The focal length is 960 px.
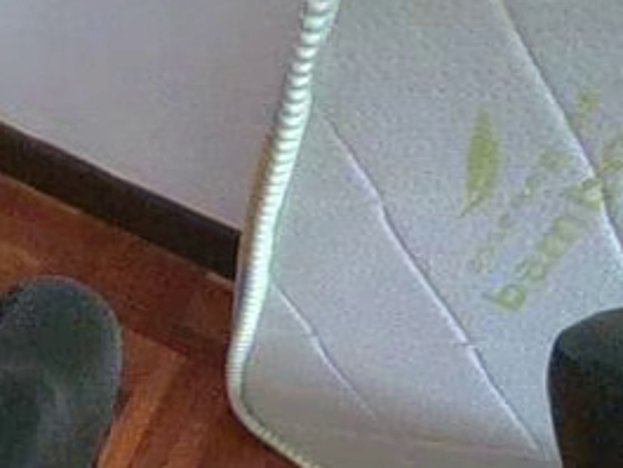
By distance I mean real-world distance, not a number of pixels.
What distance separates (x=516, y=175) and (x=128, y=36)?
344mm

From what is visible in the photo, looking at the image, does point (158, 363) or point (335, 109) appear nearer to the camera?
point (335, 109)

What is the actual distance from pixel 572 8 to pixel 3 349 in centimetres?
27.7

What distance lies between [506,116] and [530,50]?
0.115ft

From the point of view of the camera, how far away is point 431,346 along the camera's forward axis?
526 mm

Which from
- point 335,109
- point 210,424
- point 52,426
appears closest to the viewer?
point 52,426

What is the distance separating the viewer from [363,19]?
36.4cm

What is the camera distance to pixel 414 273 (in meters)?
0.480

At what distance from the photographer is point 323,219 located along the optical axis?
478 millimetres

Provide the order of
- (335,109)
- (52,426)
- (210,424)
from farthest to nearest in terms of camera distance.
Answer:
(210,424)
(335,109)
(52,426)

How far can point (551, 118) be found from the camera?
1.188 feet

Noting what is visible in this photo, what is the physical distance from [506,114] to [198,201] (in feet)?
1.426

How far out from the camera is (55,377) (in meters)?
0.079

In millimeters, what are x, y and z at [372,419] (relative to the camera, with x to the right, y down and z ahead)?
(41, 127, 637)

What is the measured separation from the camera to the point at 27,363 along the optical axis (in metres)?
0.079

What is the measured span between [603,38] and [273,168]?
18.6 centimetres

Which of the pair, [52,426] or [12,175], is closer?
[52,426]

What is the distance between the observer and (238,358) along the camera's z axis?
657 mm

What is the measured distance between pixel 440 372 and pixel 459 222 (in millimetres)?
139

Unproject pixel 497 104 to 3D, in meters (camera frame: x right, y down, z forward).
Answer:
(0.070, -0.048, 0.368)

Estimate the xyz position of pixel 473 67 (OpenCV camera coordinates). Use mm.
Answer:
(60, -61, 359)

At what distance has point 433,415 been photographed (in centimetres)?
59.1
